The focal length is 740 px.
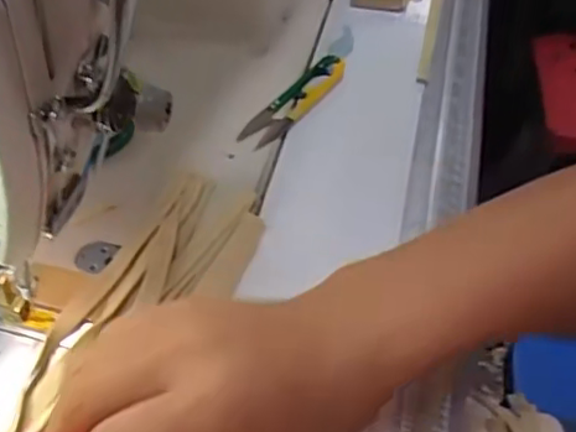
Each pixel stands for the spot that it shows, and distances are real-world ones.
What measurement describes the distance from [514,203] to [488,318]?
65 millimetres

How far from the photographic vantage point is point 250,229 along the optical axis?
0.42m

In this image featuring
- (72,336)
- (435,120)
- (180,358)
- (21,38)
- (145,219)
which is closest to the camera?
(21,38)

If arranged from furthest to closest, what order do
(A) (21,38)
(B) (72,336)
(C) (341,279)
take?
(B) (72,336) > (C) (341,279) > (A) (21,38)

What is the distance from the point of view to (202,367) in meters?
0.25

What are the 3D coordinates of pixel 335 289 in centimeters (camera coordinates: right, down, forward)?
(1.7, 2.9, 30.4)

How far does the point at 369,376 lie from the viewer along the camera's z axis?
278 millimetres

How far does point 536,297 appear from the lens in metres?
0.34

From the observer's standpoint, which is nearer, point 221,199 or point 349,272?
point 349,272

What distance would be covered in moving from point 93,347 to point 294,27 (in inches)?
14.81

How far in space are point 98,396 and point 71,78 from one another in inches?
4.51

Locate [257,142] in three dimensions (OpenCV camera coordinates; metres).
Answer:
(-0.020, -0.045, 0.461)

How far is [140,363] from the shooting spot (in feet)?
0.83

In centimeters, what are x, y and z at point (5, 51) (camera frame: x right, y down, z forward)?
(-8.9, -5.2, 22.1)

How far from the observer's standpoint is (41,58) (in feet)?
0.80

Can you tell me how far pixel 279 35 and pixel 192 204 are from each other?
0.21 meters

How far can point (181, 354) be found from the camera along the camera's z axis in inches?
9.95

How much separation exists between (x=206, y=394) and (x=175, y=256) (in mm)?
149

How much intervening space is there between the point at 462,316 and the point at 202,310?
10.3cm

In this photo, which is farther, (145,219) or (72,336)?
(145,219)

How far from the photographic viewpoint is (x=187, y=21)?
0.52 meters

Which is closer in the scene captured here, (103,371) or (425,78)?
(103,371)

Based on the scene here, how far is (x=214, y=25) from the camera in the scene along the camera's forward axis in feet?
1.69
